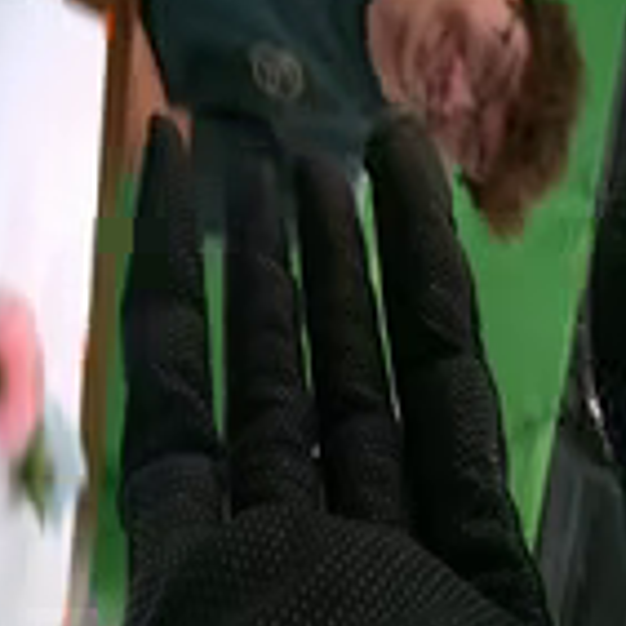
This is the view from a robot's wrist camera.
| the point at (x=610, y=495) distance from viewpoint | 2523mm. |
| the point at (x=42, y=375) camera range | 276mm. |
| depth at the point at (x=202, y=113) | 801mm. |
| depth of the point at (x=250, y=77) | 789mm. |
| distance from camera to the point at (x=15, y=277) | 293mm. |
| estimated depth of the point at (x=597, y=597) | 2549mm. |
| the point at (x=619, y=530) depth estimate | 2448mm. |
